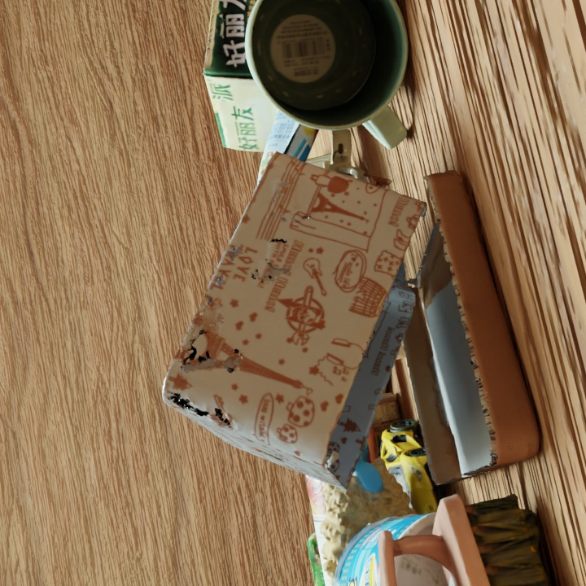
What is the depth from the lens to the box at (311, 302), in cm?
39.3
